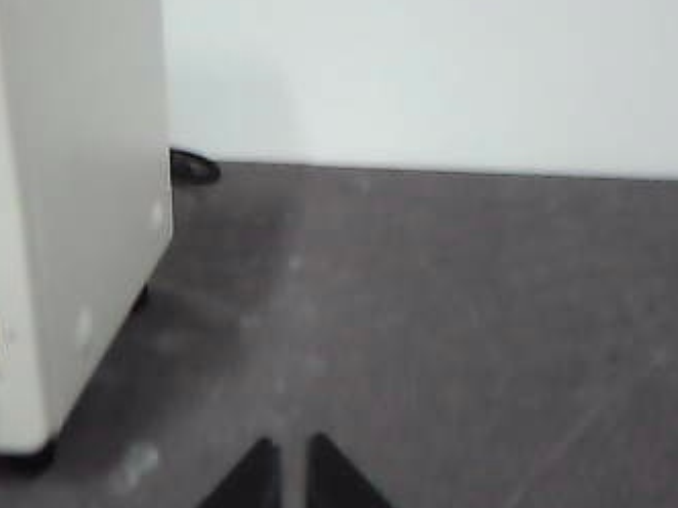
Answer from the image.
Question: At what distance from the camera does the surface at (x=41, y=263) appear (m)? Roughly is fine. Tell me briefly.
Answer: The surface at (x=41, y=263) lies at roughly 0.32 m from the camera.

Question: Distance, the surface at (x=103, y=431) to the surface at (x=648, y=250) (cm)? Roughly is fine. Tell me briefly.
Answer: The distance separating the surface at (x=103, y=431) and the surface at (x=648, y=250) is roughly 37 cm.

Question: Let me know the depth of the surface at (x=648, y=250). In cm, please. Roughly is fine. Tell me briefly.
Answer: From the viewpoint of this photo, the surface at (x=648, y=250) is 60 cm away.

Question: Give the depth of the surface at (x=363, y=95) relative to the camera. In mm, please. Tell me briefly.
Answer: Measured from the camera, the surface at (x=363, y=95) is 706 mm away.

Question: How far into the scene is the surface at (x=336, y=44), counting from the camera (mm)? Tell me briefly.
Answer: Measured from the camera, the surface at (x=336, y=44) is 690 mm away.

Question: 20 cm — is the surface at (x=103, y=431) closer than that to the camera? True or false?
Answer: False

